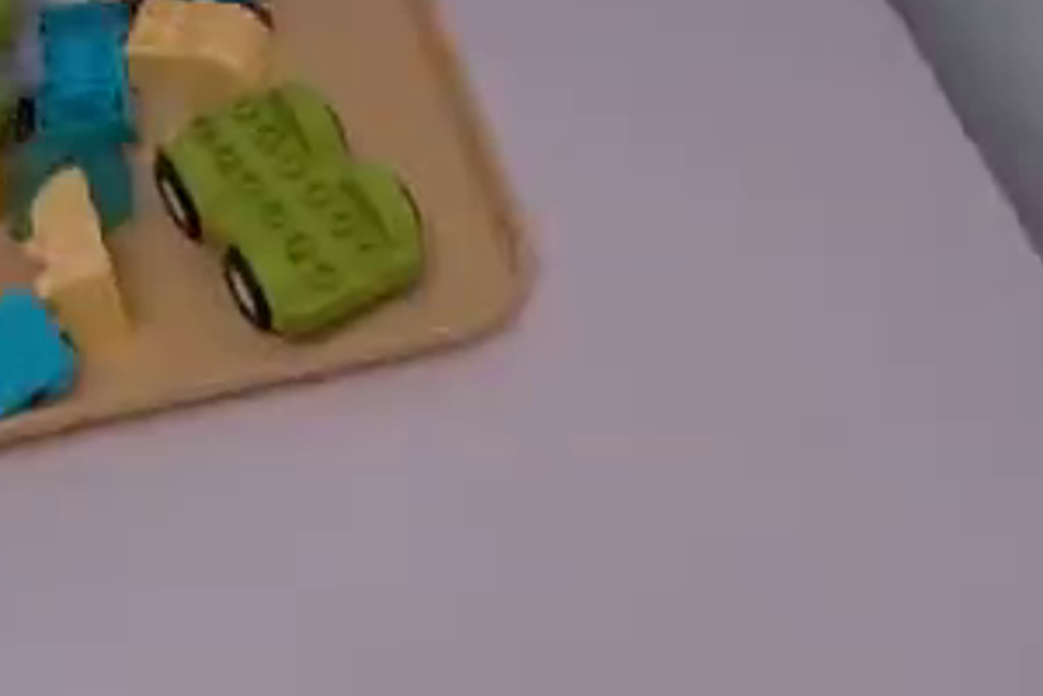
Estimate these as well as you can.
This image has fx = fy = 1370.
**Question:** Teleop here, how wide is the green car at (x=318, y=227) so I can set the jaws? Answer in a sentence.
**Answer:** A gripper closing on the green car at (x=318, y=227) needs an opening of about 56 mm.

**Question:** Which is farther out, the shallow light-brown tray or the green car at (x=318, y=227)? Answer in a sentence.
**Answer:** Given the shallow light-brown tray and the green car at (x=318, y=227), the farther one from the lens is the shallow light-brown tray.

